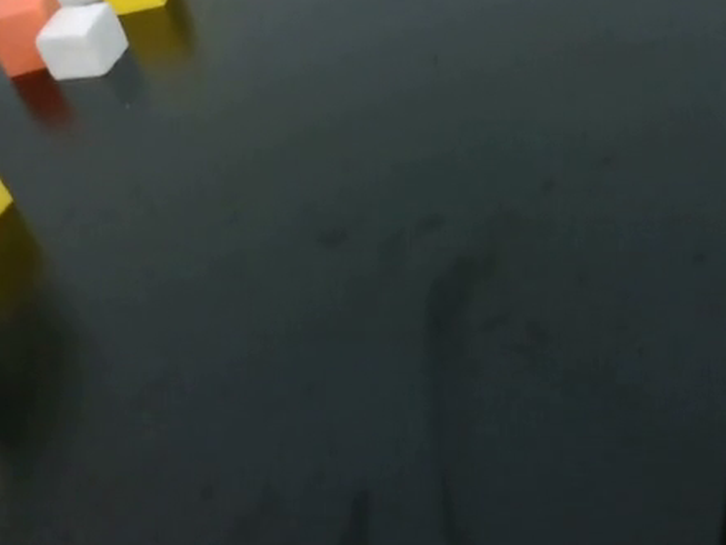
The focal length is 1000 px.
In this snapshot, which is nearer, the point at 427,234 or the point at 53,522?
the point at 53,522

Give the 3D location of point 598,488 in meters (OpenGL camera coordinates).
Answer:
(0.064, -0.059, -0.272)

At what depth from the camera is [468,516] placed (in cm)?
27.7

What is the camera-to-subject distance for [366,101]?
45.9 centimetres

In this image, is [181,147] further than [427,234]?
Yes

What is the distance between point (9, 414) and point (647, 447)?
0.22 meters

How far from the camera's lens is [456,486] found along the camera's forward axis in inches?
11.23

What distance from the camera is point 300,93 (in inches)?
18.92

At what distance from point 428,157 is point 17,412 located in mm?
185

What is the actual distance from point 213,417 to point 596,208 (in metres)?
0.15

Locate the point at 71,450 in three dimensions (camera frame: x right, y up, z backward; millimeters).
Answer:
(-96, -59, -339)

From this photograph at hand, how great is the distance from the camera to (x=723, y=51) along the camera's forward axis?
1.348ft

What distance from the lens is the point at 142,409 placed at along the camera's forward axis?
0.34 meters

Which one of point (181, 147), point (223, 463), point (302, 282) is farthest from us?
point (181, 147)

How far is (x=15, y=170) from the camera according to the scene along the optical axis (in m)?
0.50

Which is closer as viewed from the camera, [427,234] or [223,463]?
[223,463]

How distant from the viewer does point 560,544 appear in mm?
263

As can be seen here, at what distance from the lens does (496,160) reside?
1.302ft

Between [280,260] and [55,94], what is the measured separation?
233mm

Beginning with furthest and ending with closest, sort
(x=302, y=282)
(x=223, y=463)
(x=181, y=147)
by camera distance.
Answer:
1. (x=181, y=147)
2. (x=302, y=282)
3. (x=223, y=463)

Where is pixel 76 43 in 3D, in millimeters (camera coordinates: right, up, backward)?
(-154, 124, -546)

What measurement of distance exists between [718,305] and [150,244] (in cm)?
22.7

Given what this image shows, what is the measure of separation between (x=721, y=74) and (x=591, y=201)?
3.54 inches
